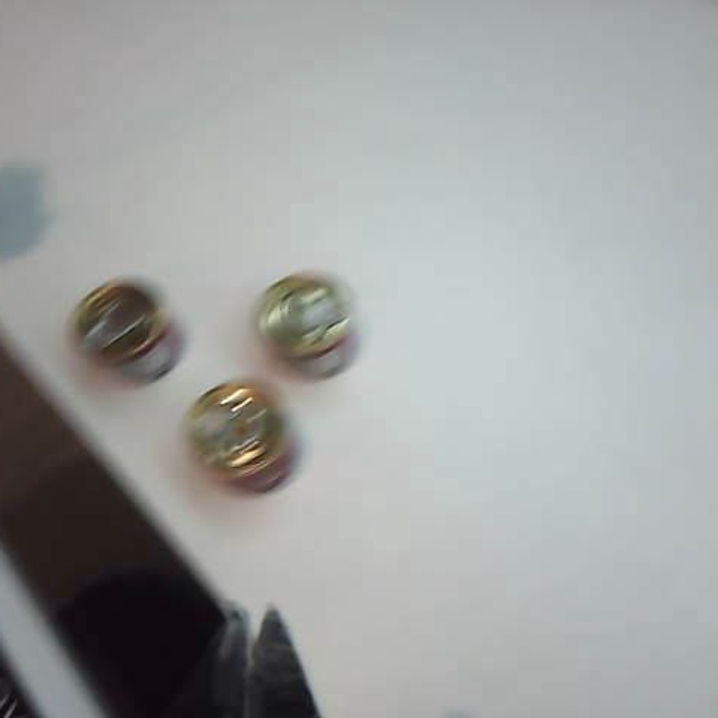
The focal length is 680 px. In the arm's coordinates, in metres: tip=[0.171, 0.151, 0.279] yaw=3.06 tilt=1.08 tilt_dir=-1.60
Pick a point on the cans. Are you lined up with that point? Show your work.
Cans: pixel (123, 331)
Going straight down, the gripper lands at: (358, 716)
Error right in the image: about -0.133 m
Error up in the image: about 0.192 m
Image right, in the arm's axes = (cos(yaw), sin(yaw)) = (cos(3.06), sin(3.06)) = (-0.997, 0.082)
Image up, in the arm's axes = (-sin(yaw), cos(yaw)) = (-0.082, -0.997)
Move = error right * image right + error up * image up = -0.133 * (-0.997, 0.082) + 0.192 * (-0.082, -0.997) = (0.117, -0.202) m
Target = tip + move = (0.171, 0.151) + (0.117, -0.202) = (0.288, -0.051) m
Distance to move = sqrt(0.117^2 + (-0.202)^2) = 0.233 m
Lined up (within 0.02 m)? 0.233 >= 0.02, so no
